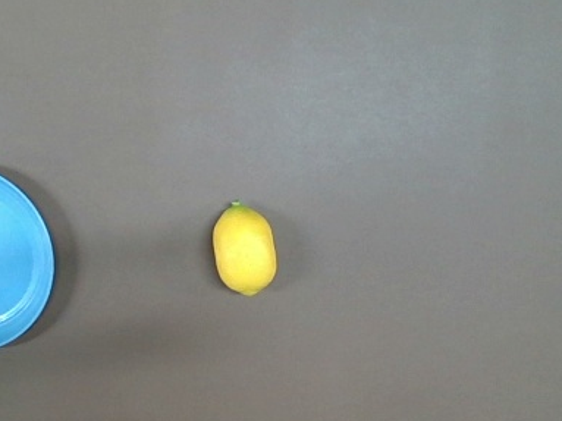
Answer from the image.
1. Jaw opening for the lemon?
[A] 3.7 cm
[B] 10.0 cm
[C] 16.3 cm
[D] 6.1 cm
D
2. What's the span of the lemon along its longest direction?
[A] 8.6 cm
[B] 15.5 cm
A
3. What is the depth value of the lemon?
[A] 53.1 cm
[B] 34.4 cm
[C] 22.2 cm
A
